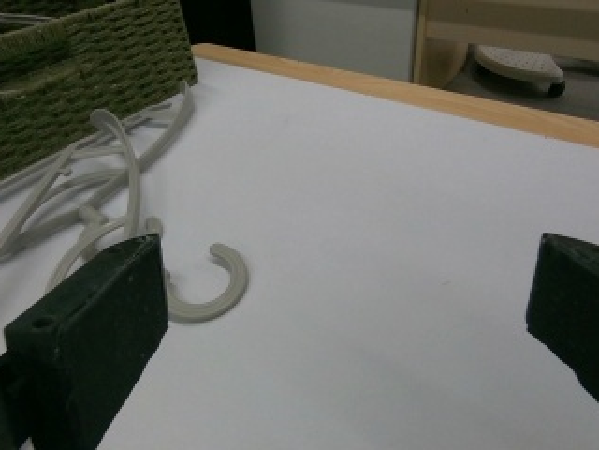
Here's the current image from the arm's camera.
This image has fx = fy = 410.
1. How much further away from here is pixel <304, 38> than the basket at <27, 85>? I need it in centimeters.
123.0
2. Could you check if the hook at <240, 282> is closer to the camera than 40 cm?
Yes
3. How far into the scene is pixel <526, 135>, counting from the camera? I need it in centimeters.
38.7
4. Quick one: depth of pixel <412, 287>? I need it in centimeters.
26.7
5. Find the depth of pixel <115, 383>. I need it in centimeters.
7.3
